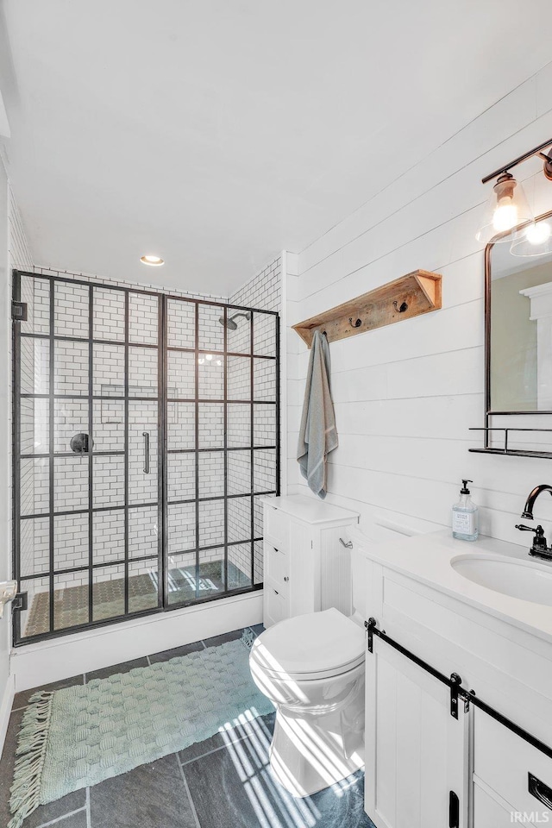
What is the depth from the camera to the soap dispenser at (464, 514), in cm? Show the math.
Edge pixels: (465, 479), (464, 541)
Actual span parallel to the image plane: about 22.0 cm
Span in pixels = sqrt((465 - 464)^2 + (541 - 479)^2) = 62 px
Focal length: about 390 px
Distance = focal length * actual span / span in pixels = 390 * 22.0 / 62 = 138.4 cm
